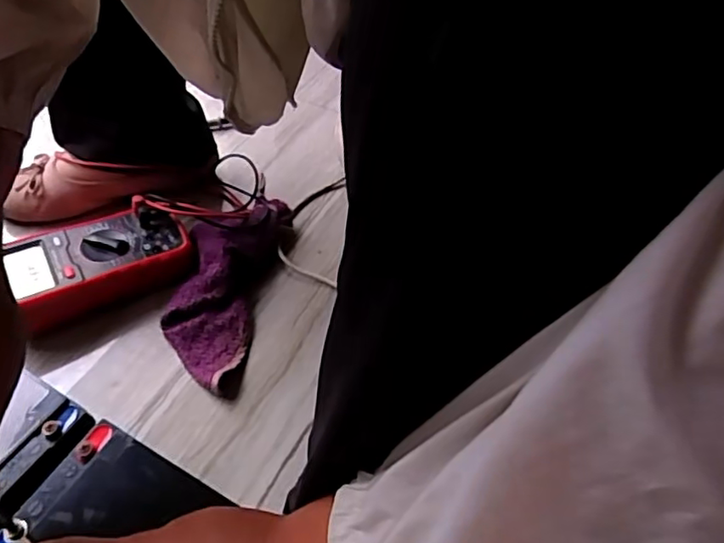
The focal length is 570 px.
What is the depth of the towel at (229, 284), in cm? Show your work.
Edge pixels: (276, 199), (213, 395)
Actual span ≈ 20.4 cm
Span in the image = √((276 - 213)² + (395 - 199)²) = 206 px
Depth = focal length · actual span / span in the image = 570 · 20.4 / 206 = 56.4 cm
